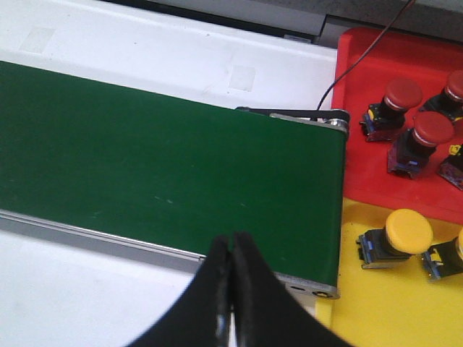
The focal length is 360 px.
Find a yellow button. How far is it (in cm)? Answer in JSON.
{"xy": [409, 230], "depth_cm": 29.4}
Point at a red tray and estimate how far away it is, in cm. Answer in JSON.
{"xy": [425, 61], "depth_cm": 47.2}
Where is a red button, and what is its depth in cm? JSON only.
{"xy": [404, 94], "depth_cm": 36.3}
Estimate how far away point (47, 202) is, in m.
0.30
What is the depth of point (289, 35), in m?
0.51
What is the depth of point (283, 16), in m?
0.49
